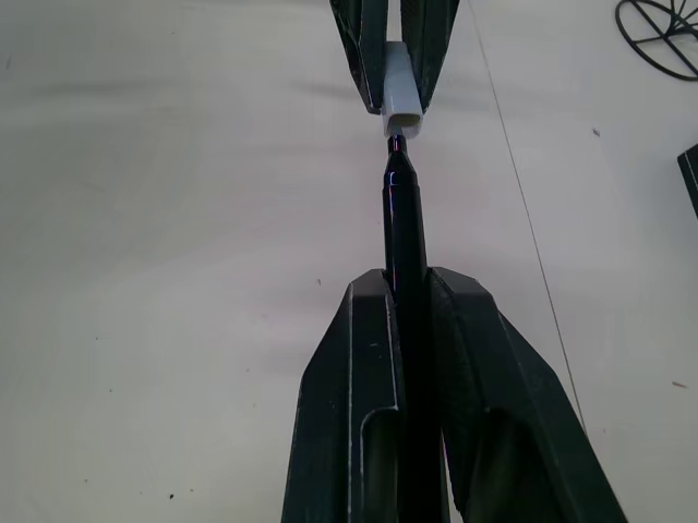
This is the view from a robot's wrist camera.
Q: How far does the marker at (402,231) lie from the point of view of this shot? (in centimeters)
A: 9.8cm
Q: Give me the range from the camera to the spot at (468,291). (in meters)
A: 0.076m
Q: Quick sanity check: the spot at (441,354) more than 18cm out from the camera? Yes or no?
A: No
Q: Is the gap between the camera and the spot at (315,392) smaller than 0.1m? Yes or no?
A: Yes
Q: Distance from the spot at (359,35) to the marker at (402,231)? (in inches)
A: 2.0in
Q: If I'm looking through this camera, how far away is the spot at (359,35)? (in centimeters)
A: 10.5cm
